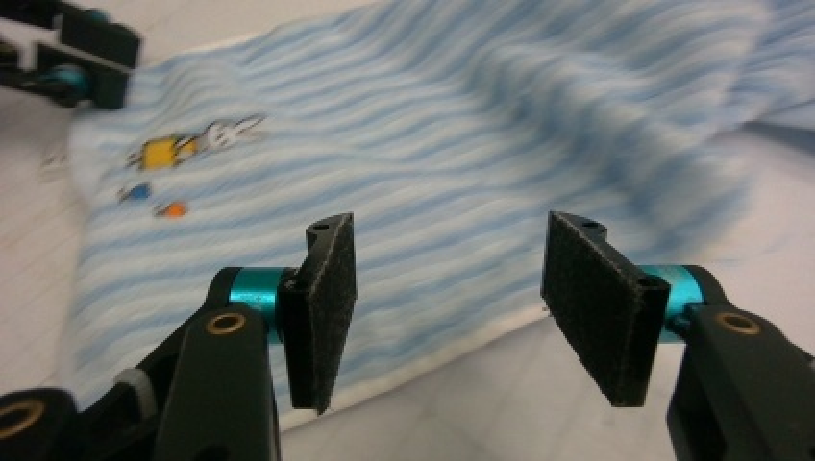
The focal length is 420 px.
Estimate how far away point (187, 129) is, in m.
0.230
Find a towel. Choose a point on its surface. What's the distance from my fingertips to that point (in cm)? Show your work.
Where the fingertips would meet: pixel (440, 254), depth ≈ 11.2 cm
Towel: pixel (448, 118), depth ≈ 22.1 cm
Forward = object depth − fingertip depth = 22.1 − 11.2 = 10.9 cm
Right of the fingertips ≈ 1.3 cm
Down from the fingertips ≈ -6.6 cm
Distance = √(forward² + right² + down²) = √(10.9² + 1.3² + (-6.6)²) = 12.8 cm
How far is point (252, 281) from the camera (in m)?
0.079
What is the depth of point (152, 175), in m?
0.210
